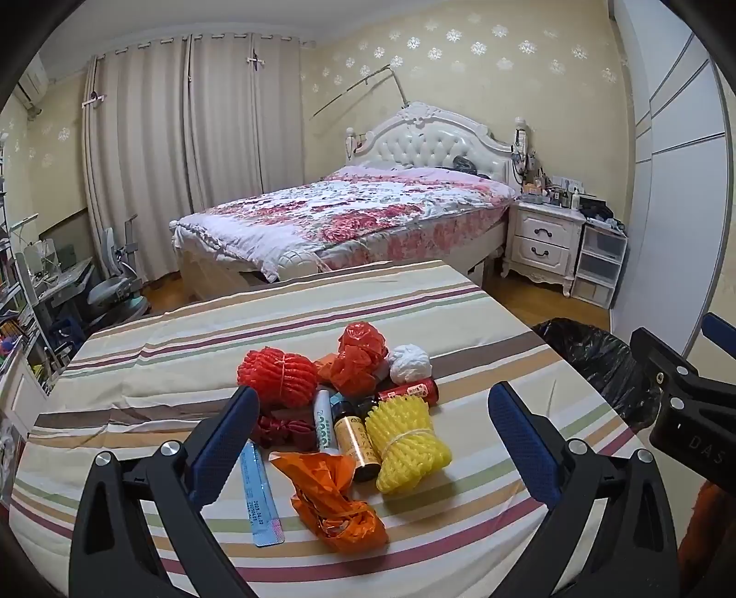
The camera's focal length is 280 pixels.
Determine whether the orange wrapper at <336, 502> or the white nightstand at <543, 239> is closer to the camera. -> orange wrapper
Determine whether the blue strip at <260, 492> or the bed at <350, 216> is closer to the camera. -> blue strip
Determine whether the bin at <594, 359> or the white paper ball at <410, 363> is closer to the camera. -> white paper ball
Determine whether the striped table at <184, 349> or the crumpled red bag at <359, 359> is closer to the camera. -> crumpled red bag
